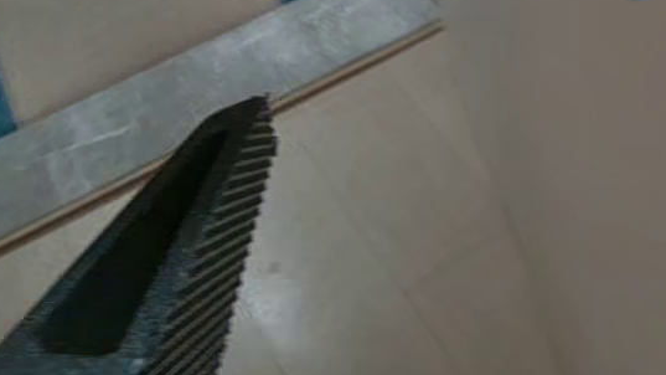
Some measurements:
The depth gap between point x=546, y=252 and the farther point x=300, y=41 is 22.7 inches.
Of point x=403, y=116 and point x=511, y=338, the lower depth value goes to point x=511, y=338.
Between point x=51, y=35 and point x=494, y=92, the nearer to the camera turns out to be point x=494, y=92.
